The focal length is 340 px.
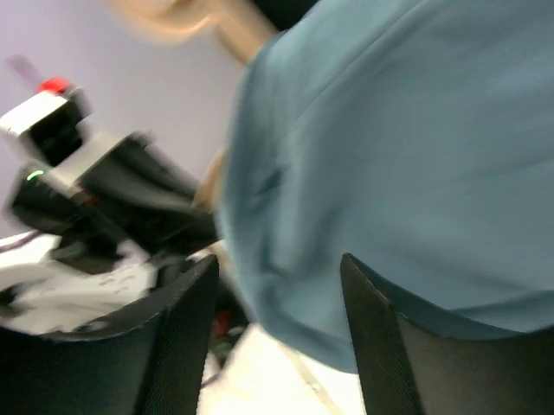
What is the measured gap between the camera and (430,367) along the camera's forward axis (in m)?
0.07

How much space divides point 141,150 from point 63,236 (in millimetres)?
155

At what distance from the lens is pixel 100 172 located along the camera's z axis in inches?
10.03

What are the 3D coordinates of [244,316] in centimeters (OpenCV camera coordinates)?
(-6.7, 17.6, 57.7)

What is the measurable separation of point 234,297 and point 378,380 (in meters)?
0.53

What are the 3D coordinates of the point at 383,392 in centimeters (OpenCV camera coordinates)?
(2.8, 5.0, 9.4)

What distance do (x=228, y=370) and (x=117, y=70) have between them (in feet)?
1.98

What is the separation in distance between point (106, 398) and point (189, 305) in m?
0.04

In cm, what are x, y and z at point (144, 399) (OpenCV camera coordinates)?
(-3.2, 4.3, 7.7)

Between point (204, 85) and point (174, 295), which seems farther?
point (204, 85)

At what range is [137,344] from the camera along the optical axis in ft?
0.24

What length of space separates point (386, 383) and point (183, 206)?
7.64 inches

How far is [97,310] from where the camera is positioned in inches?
20.20

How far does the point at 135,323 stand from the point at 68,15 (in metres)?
0.74

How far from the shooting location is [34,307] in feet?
1.66

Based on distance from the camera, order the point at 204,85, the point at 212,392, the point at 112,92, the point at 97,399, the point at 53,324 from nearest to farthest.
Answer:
the point at 97,399 → the point at 53,324 → the point at 212,392 → the point at 112,92 → the point at 204,85

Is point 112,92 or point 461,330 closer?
point 461,330

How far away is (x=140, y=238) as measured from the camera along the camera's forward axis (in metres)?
0.28

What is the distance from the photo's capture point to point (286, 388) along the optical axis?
0.49 m

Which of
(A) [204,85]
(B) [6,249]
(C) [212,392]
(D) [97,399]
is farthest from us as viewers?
(A) [204,85]

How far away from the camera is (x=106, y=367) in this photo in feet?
0.21

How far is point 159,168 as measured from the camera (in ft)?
0.89

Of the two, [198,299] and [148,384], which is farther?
[198,299]
